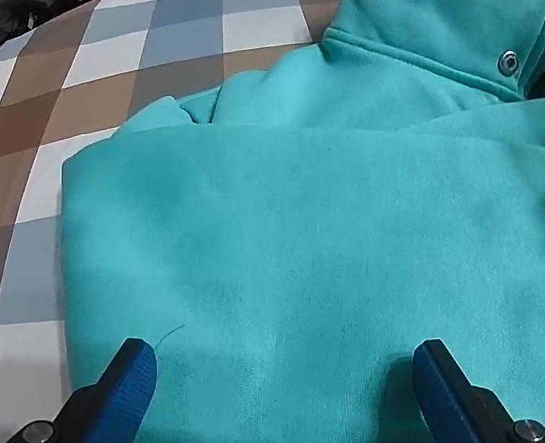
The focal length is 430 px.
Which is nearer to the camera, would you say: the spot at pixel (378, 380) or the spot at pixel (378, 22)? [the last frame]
the spot at pixel (378, 380)
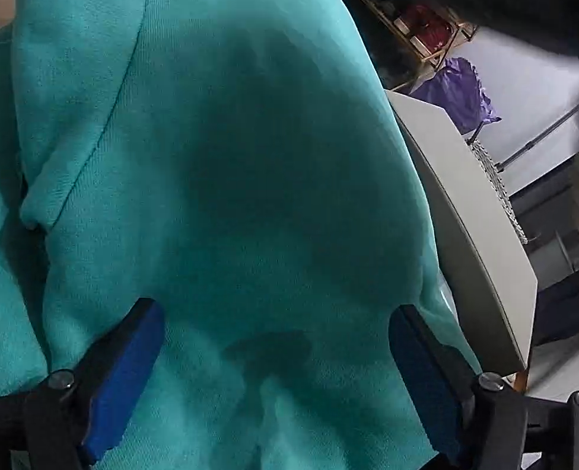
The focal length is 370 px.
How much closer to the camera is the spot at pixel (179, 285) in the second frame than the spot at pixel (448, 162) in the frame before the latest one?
39 mm
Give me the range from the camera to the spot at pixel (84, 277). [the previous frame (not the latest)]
around 134 mm
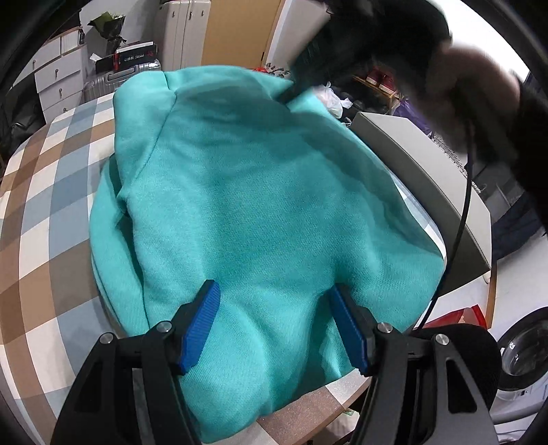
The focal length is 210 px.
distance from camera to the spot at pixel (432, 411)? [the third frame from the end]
around 94 mm
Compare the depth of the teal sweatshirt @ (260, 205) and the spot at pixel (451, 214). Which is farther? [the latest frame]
the spot at pixel (451, 214)
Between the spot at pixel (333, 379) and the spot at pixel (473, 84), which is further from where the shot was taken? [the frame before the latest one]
the spot at pixel (473, 84)
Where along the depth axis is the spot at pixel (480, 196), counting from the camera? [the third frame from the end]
around 143 mm
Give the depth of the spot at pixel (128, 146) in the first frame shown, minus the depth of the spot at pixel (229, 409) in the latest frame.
89 mm
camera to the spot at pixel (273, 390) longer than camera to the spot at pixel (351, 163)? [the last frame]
no
